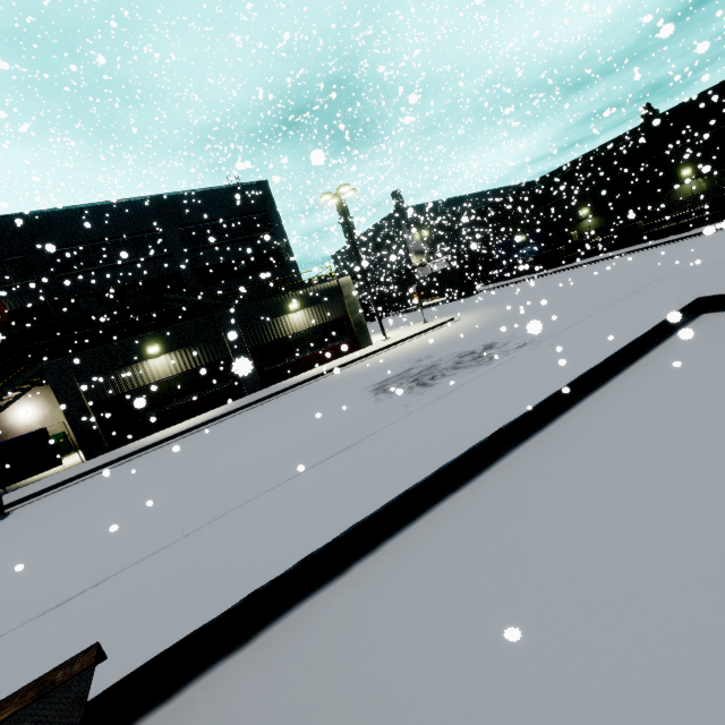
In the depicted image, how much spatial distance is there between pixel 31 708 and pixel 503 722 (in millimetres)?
2974

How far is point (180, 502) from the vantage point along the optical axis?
27.6ft

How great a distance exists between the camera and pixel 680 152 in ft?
94.3

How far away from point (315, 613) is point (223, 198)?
101ft

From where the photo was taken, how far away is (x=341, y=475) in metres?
6.29

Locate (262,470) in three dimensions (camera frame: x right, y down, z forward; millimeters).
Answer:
(-2394, 2583, 8656)

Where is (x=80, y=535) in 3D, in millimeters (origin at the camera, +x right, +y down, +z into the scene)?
(-6607, 4055, 8508)

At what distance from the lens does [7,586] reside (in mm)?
7141

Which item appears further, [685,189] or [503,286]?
[503,286]

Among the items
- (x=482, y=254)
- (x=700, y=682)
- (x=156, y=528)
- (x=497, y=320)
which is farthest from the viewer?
(x=482, y=254)

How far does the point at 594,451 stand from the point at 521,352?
16.6 feet

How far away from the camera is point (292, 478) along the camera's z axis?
6.87 meters

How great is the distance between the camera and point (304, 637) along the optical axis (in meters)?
3.85

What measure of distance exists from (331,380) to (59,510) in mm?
10979

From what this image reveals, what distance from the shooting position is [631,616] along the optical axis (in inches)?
117

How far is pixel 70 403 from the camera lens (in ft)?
56.1

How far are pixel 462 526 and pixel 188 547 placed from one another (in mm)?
4163

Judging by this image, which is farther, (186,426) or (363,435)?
(186,426)

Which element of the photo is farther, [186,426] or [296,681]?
[186,426]

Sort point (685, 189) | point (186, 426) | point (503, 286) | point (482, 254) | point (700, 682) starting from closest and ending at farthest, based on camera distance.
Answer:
point (700, 682), point (186, 426), point (685, 189), point (503, 286), point (482, 254)

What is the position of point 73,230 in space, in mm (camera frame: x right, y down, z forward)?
(-19088, -8703, 23906)

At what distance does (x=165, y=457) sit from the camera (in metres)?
13.6

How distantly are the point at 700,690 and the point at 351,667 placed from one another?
2.60 metres
